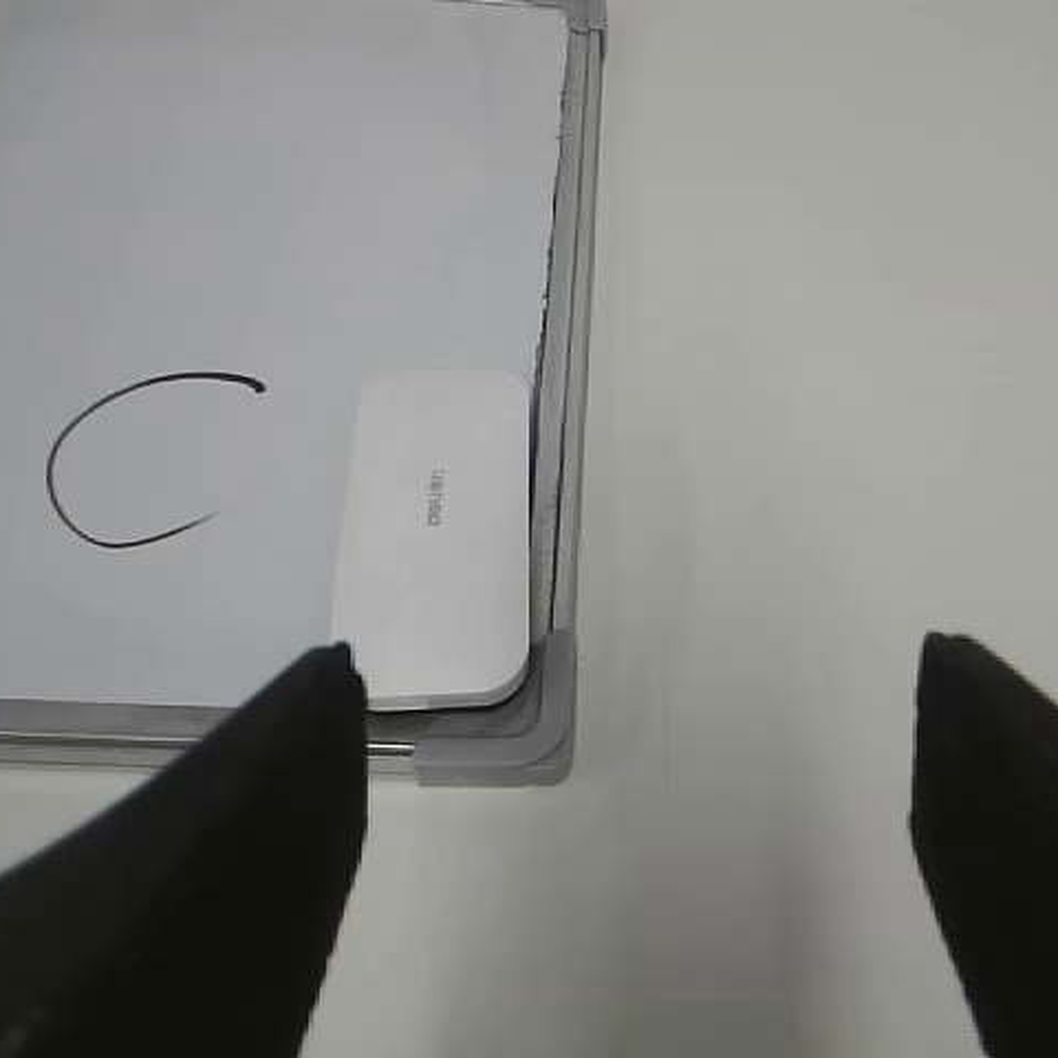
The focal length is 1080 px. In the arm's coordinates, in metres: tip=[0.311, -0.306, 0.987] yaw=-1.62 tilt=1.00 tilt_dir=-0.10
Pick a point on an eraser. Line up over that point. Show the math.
Eraser: pixel (435, 538)
Where the gripper would land: (562, 1008)
Error right in the picture ≈ -0.047 m
Error up in the picture ≈ 0.135 m
Picture right, in the arm's axes = (cos(yaw), sin(yaw)) = (cos(-1.62), sin(-1.62)) = (-0.049, -0.999)
Picture up, in the arm's axes = (-sin(yaw), cos(yaw)) = (0.999, -0.049)
Move = error right * picture right + error up * picture up = -0.047 * (-0.049, -0.999) + 0.135 * (0.999, -0.049) = (0.137, 0.040) m
New position = tip + move = (0.311, -0.306) + (0.137, 0.040) = (0.448, -0.266) m
Distance to move = sqrt(0.137^2 + 0.040^2) = 0.143 m
Lined up to begin with (within 0.02 m)? 0.143 >= 0.02, so no
